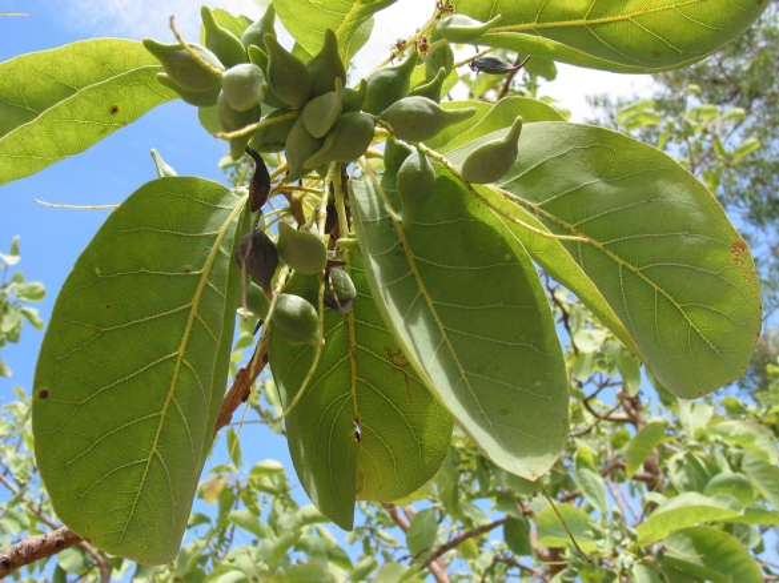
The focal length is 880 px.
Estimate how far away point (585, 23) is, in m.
0.320
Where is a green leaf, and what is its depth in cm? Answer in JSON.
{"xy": [139, 366], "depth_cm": 29.8}
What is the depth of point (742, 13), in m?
0.304
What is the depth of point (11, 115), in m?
0.335
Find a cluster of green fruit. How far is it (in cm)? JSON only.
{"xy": [320, 135], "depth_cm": 26.0}
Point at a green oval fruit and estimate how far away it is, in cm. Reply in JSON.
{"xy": [421, 117], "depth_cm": 27.1}
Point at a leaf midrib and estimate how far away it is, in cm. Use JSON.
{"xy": [184, 348], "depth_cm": 30.1}
